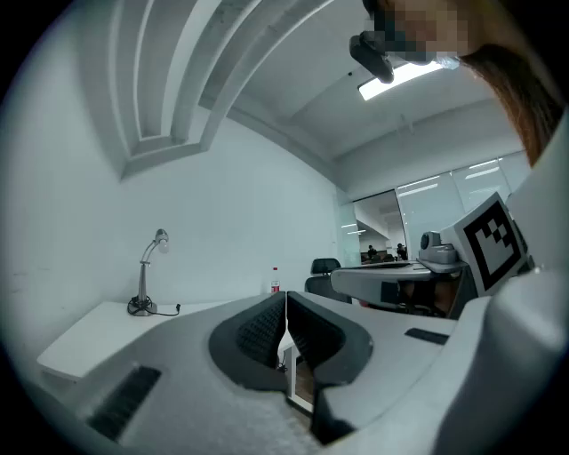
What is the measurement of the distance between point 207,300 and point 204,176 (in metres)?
0.863

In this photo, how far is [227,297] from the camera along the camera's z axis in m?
0.818

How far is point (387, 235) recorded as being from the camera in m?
4.145

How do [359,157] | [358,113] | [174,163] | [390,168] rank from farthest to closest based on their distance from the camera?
[359,157] > [390,168] > [358,113] > [174,163]

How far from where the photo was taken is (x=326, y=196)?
6.623 ft

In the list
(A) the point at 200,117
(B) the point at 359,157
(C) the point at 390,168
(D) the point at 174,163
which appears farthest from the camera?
(B) the point at 359,157

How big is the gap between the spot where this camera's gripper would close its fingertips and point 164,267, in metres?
0.889

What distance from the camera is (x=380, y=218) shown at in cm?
393.6

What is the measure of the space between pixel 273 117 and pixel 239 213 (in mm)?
1750

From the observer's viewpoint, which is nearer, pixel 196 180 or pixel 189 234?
pixel 189 234

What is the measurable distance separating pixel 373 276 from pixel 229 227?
97.1 cm

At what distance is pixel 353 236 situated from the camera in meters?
2.373

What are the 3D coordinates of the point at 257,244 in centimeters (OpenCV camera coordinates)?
(-22.9, 14.7, 106.3)

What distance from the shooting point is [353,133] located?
7.147 ft

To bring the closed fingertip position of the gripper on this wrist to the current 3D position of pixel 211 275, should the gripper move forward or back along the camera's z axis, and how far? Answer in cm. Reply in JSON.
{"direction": "forward", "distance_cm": 67.4}

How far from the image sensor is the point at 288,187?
144.7 centimetres

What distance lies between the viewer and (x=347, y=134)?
2.218 metres

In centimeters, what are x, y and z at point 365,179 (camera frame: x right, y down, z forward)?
(162.5, -96.8, 241.1)

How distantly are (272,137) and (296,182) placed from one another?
2.559ft

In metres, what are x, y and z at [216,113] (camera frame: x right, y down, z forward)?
(-0.420, -0.690, 0.616)

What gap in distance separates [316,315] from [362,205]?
3.798 metres

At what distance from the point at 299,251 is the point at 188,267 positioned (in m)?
0.998

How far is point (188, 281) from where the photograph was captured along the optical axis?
0.683m

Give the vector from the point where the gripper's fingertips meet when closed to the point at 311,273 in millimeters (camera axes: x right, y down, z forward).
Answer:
(281, 471, 1334)

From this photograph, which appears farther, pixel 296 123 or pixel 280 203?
pixel 296 123

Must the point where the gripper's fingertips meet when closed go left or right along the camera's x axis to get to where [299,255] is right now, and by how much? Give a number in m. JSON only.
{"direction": "right", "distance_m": 0.130}

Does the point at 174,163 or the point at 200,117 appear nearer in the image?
the point at 174,163
